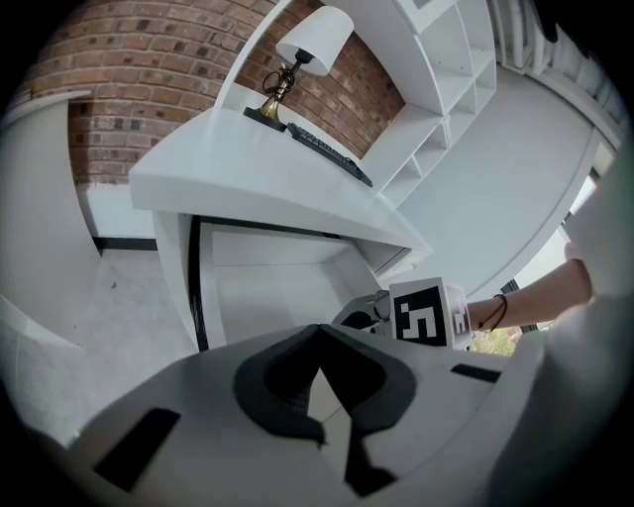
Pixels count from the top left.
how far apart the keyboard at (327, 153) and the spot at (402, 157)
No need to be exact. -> 41 cm
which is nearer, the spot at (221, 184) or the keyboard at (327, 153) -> The spot at (221, 184)
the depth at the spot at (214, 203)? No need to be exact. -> 5 cm
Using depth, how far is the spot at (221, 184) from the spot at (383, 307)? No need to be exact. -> 18 cm
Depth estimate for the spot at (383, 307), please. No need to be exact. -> 16 cm
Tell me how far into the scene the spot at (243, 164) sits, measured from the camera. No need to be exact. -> 7 cm
